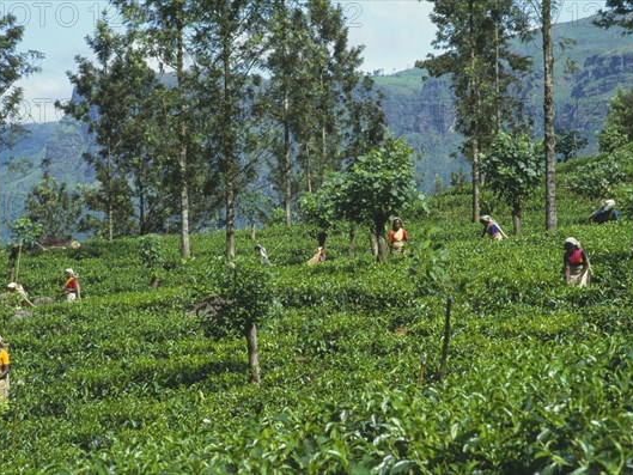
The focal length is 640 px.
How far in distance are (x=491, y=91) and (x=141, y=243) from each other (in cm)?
2789

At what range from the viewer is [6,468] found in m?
8.89

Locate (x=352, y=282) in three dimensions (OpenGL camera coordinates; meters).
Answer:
(1.04, -1.31, -18.58)

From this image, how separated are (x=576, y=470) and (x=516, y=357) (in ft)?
13.9

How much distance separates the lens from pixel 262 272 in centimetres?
1341

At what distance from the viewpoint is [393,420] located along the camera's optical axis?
18.0 ft

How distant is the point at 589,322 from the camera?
538 inches

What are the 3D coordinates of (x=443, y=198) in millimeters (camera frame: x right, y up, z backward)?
(9054, 2820, -45852)

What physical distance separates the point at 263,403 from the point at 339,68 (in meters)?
54.3

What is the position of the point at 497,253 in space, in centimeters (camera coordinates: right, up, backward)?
(562, -48, -1997)

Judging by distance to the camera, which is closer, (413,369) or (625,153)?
(413,369)

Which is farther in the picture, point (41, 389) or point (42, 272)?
point (42, 272)

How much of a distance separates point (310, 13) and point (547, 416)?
56.4 metres

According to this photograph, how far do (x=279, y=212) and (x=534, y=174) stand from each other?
3209 cm

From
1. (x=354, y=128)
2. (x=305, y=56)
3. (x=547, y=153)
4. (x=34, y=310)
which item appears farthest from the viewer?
(x=354, y=128)

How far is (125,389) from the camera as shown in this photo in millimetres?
14270

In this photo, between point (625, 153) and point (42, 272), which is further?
point (625, 153)

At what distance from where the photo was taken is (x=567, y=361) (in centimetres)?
704

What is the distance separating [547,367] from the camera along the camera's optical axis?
6533mm

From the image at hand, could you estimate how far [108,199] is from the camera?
55.8 m

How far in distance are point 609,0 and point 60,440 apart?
188 ft

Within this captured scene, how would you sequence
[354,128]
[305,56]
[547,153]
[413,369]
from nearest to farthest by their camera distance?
1. [413,369]
2. [547,153]
3. [305,56]
4. [354,128]

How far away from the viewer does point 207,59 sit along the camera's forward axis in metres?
30.3
